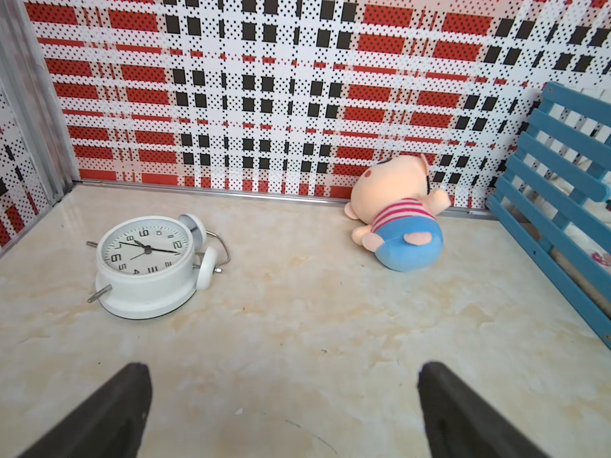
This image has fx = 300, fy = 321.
### To swap the places of the plush doll at (399, 233) and the alarm clock at (147, 267), which way in the image must the alarm clock at (147, 267) move, left or right?
right

### Sorting the image centre and the alarm clock at (147, 267) by x descending, which comes first, the centre or the object?
the centre

### Suppose the plush doll at (399, 233) gets flicked horizontally so it leaves the picture as soon as possible. Does it go left or right?
right

